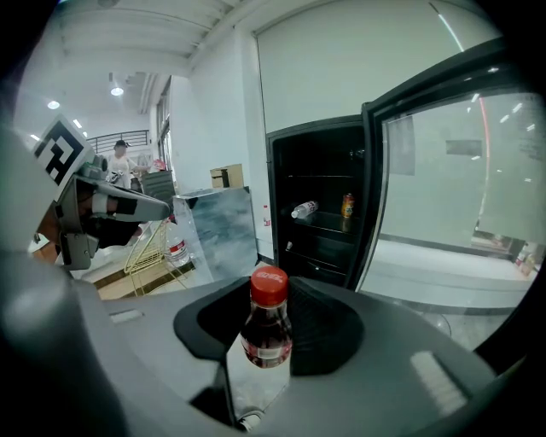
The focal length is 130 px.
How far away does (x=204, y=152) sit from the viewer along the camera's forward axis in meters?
1.45

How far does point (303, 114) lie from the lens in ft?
2.73

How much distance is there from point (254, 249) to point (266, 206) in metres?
0.44

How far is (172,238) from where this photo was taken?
1.10 meters

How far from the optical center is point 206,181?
158.4cm

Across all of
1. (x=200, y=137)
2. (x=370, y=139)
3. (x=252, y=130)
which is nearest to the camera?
(x=370, y=139)

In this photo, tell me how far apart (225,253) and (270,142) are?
2.798 ft

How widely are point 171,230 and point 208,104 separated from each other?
148.2cm

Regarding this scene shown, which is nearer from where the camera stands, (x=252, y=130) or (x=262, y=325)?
(x=262, y=325)

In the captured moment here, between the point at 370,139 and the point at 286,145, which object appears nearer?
the point at 370,139

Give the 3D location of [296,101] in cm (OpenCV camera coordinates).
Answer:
(19.6, -88.0, 82.0)

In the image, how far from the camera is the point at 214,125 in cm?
119.1

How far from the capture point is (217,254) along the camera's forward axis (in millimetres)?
910

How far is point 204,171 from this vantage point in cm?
155.7

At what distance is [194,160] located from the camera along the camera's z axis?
166.4cm

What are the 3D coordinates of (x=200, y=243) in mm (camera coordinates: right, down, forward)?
(-474, 206, 794)

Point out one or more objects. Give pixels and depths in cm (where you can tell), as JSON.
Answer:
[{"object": "can", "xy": [347, 205], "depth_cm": 56.5}, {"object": "clear bottle", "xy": [304, 208]}, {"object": "soda bottle", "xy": [266, 332]}, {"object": "black fridge", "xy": [318, 248], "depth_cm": 76.5}]

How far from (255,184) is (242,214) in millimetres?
293
